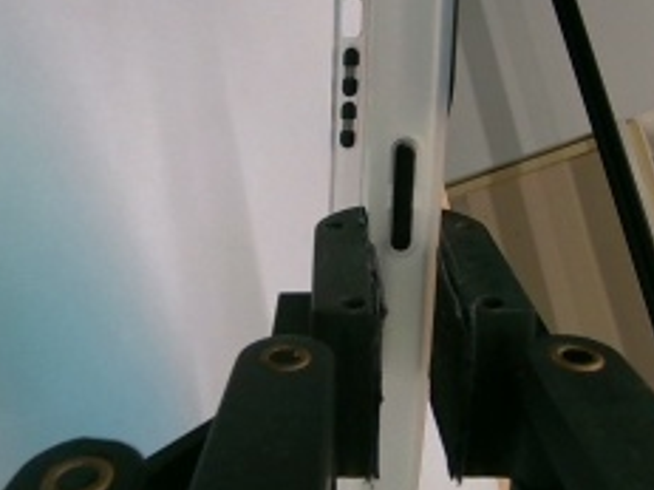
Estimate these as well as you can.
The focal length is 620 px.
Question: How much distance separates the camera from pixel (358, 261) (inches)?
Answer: 3.4

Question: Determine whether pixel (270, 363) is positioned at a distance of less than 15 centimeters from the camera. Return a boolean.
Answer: true

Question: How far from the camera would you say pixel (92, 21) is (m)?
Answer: 0.212

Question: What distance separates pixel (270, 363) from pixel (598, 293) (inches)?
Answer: 54.8

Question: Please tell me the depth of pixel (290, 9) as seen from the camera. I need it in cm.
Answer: 34.0

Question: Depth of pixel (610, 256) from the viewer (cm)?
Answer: 131.5

